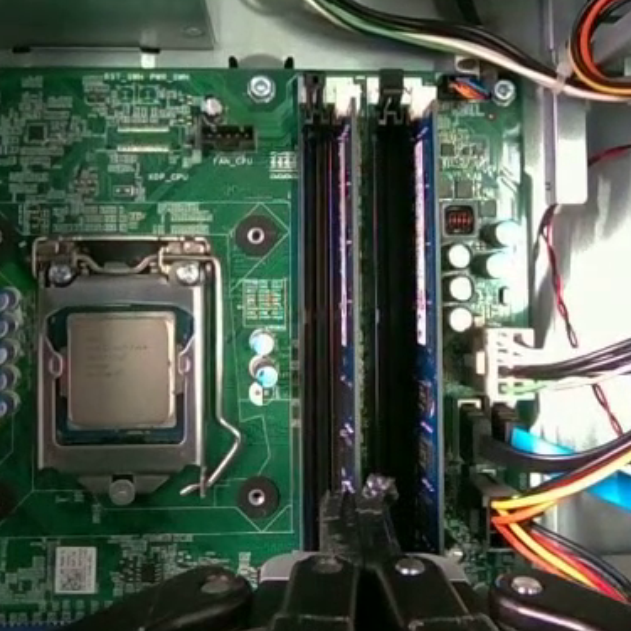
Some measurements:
- Ignore everything else; how wide is the square silver processor at <123, 372> in m? Reply in plain English.
- About 0.030 metres.
- How far back from the lens is the green motherboard at <113, 148> in m? Reply in plain English.
- Depth: 0.194 metres.
- From the camera, how far is the square silver processor at <123, 372> in m? Reply in plain English.
- 0.186 metres or so.
- What's the spatial distance between the green motherboard at <113, 148> and the square silver processor at <123, 372> in m? Reply in plain English.
- Roughly 0.065 metres in a straight line.
